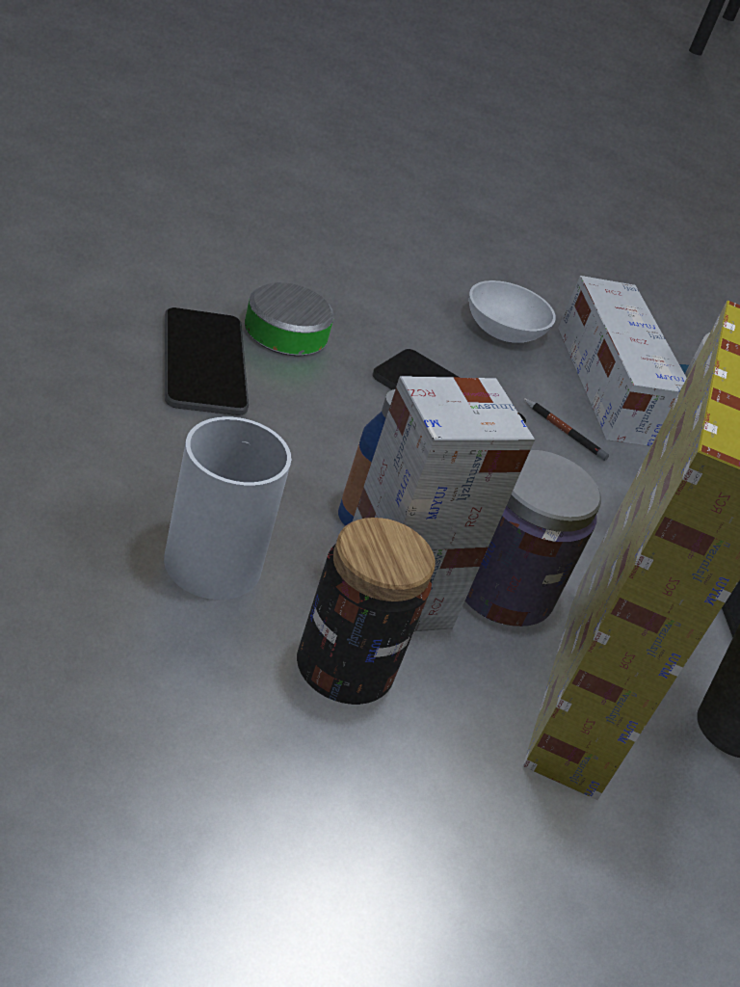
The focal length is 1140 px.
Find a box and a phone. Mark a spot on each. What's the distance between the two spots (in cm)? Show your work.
Box: at (621, 360), depth ~ 112.7 cm
Phone: at (204, 362), depth ~ 105.2 cm
Offset across the image ~ 40.2 cm
Depth offset = 112.7 - 105.2 = 7.5 cm
Total distance = sqrt(offset across the image**2 + depth offset**2) = sqrt(40.2**2 + 7.5**2) = 40.9 cm
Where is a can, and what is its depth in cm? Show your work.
Position in the image: (288, 319)
Edges: (246, 308), (330, 329)
Size in the image = sqrt((330 - 246)**2 + (329 - 308)**2) = 87 px
True size ~ 8.3 cm
Depth = focal length * true size / size in the image = 1140 * 8.3 / 87 = 108.8 cm
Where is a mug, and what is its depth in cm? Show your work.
Position in the image: (225, 510)
Edges: (201, 597), (246, 419)
Size in the image = sqrt((246 - 201)**2 + (597 - 419)**2) = 184 px
True size ~ 13.5 cm
Depth = focal length * true size / size in the image = 1140 * 13.5 / 184 = 83.6 cm
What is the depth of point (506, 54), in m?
2.000
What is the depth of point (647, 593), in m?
0.679
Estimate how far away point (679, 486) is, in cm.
63.2
